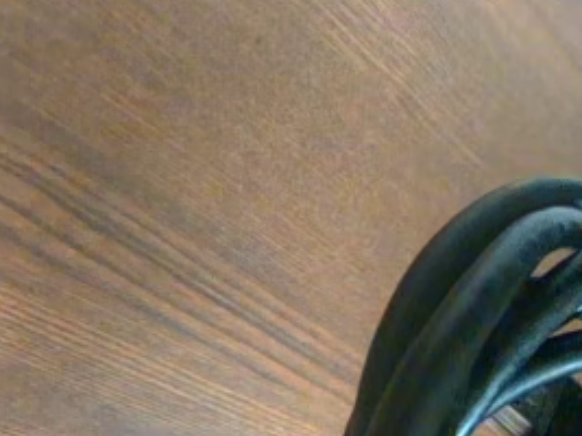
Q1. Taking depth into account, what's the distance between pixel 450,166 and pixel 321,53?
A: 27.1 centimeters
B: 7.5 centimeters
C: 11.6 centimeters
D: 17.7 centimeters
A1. C

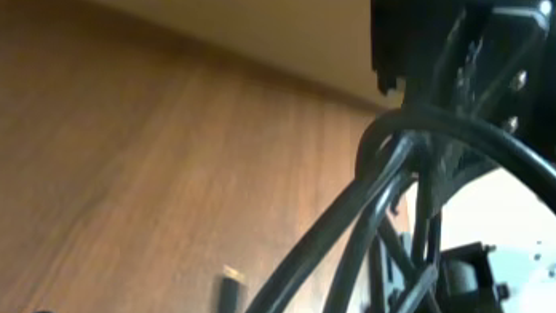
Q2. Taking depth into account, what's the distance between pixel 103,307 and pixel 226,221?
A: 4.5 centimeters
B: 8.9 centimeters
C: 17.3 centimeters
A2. C

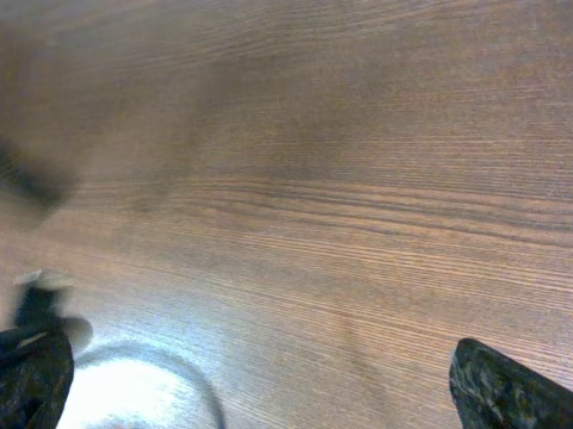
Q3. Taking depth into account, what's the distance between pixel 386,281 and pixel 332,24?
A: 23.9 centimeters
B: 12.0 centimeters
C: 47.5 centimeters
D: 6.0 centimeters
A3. A

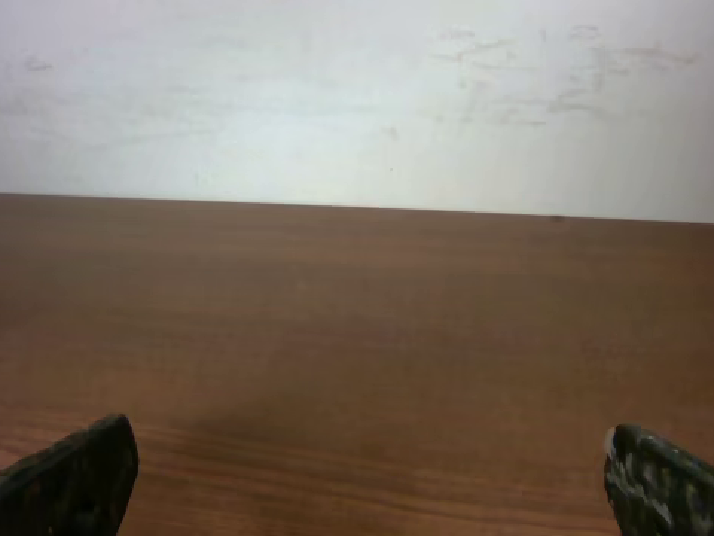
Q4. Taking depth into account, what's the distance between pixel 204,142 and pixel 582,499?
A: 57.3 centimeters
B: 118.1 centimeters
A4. A

